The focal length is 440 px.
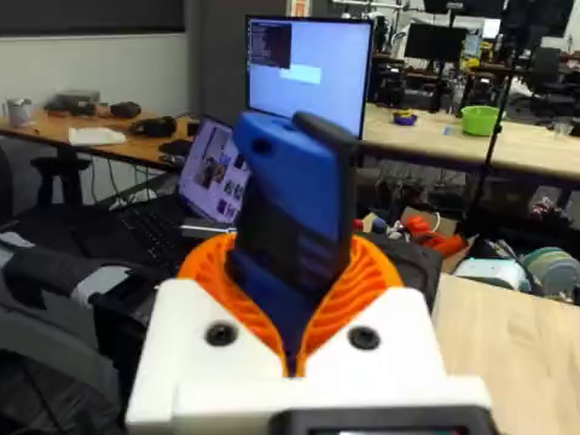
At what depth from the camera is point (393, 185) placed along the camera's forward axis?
9.326 feet

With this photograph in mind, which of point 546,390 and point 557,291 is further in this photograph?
point 557,291

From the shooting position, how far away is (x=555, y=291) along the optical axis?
1.024 meters

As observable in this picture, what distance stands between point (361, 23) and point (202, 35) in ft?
6.798

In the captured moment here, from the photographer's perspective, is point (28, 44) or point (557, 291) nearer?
point (557, 291)

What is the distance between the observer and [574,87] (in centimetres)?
542.2

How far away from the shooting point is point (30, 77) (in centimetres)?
200.6

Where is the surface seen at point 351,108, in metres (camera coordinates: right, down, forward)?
(0.196, -0.354, 1.428)

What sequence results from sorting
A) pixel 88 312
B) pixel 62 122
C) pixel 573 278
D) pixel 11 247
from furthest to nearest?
pixel 62 122 → pixel 573 278 → pixel 11 247 → pixel 88 312

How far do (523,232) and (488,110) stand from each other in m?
0.763

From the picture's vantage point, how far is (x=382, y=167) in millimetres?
3377

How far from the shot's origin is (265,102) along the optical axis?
1.697 m

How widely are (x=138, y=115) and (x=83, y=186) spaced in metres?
0.796

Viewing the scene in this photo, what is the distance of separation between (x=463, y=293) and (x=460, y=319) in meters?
0.084

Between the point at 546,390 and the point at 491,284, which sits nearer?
the point at 546,390

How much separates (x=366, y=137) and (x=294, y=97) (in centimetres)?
66.7

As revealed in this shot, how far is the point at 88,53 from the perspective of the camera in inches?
89.53

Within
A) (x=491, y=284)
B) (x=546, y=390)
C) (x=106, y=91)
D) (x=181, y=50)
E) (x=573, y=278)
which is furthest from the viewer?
(x=181, y=50)

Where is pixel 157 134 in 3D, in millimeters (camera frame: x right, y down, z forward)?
(-542, -339, 1787)

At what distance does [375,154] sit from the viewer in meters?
2.110

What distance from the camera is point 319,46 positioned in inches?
56.44

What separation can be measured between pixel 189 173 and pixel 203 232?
2.356 ft

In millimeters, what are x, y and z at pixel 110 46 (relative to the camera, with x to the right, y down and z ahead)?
(-990, -944, 2392)
